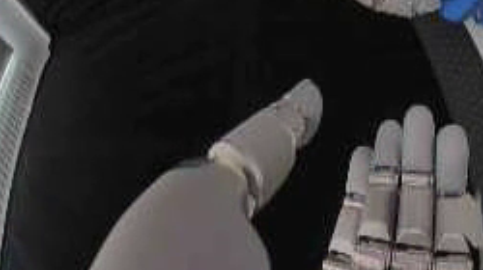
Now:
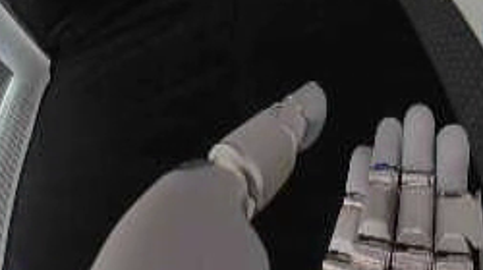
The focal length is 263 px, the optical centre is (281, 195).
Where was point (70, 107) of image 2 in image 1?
[70, 84]
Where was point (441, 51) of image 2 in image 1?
[433, 39]
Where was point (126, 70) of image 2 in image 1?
[126, 48]
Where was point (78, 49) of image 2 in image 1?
[78, 27]
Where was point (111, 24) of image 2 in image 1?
[111, 2]
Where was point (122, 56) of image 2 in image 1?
[123, 35]
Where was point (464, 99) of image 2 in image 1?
[453, 86]
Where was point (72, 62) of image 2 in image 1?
[72, 40]
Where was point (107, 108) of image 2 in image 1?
[107, 86]
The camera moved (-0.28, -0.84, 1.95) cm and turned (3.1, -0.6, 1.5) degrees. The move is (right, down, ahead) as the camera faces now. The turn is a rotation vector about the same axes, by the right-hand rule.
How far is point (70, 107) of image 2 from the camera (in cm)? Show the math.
Match in image 1: (70, 84)
Lens distortion: too large to triangulate
Depth ≈ 99.8 cm
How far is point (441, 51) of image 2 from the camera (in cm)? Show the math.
Match in image 1: (433, 39)
Lens distortion: too large to triangulate
Depth ≈ 30.0 cm
